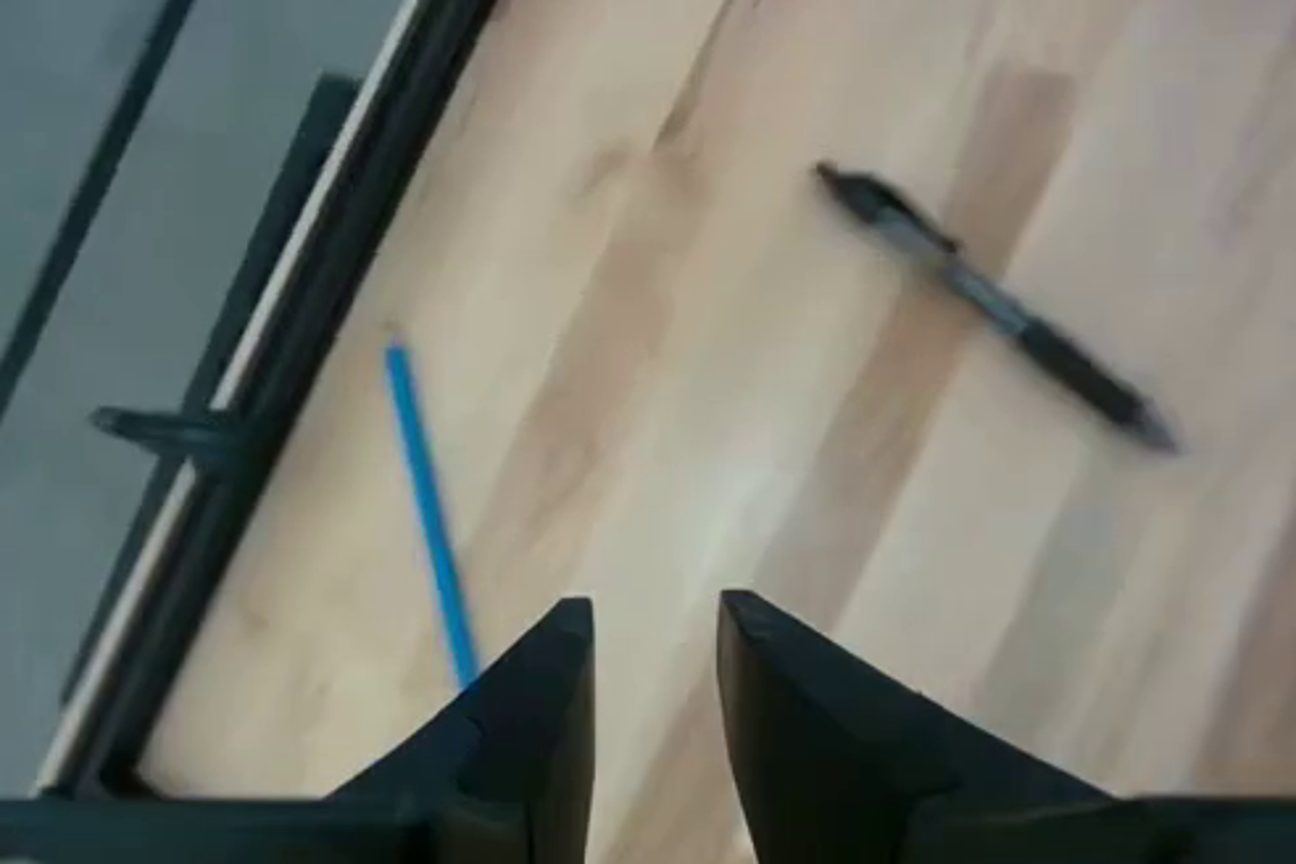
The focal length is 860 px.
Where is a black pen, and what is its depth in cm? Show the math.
Position in the image: (870, 198)
Edges: (827, 163), (1176, 448)
Size in the image = √((1176 - 827)² + (448 - 163)²) = 451 px
Real size ≈ 14.1 cm
Distance from the camera = focal length × real size / size in the image = 860 × 14.1 / 451 = 26.9 cm
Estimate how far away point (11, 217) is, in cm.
176.8
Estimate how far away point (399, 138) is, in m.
0.346
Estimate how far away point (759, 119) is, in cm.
30.6
